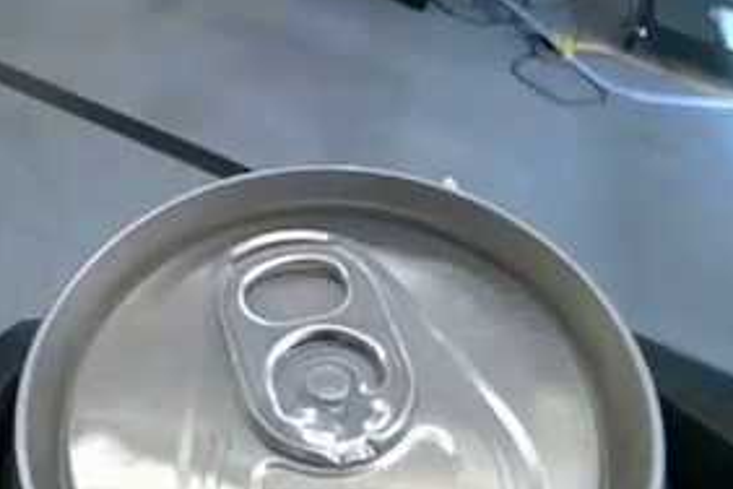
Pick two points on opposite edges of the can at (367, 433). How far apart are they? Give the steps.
Physical span: about 5.9 cm
Edge pixels: (16, 433), (661, 433)
Span in pixels = 661 - 16 = 645 px
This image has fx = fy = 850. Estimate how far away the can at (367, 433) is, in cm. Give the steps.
Depth = focal length * physical span / span in pixels = 850 * 5.9 / 645 = 7.8 cm
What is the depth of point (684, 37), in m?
2.564
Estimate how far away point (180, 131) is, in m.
1.815
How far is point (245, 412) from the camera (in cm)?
8.1
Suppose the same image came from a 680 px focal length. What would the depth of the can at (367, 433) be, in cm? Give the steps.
Depth = focal length * physical span / span in pixels = 680 * 5.9 / 645 = 6.2 cm
